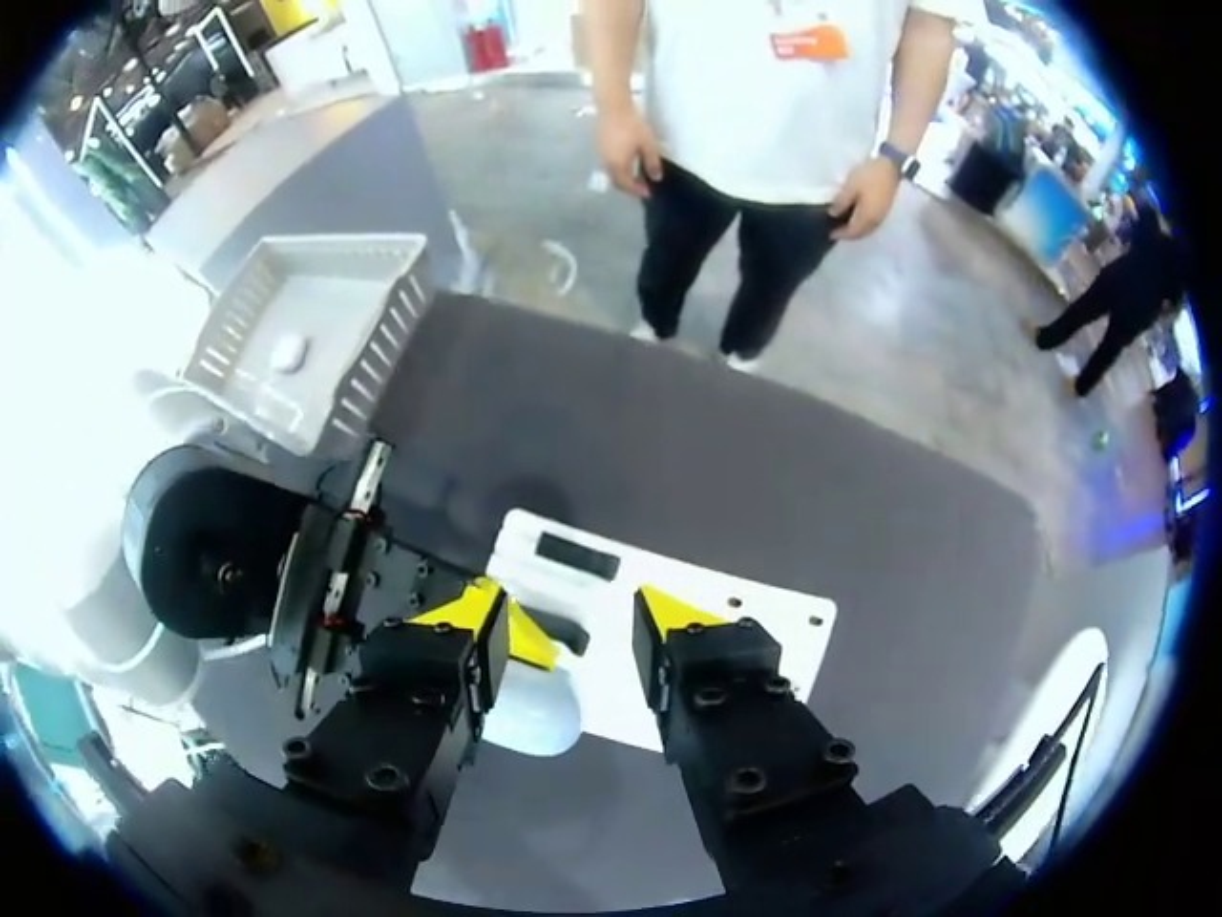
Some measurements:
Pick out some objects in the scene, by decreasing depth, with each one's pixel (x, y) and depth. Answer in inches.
- white plastic basket: [304, 344]; 15.6 in
- small white round object: [289, 352]; 15.2 in
- white rectangular plate: [606, 679]; 11.1 in

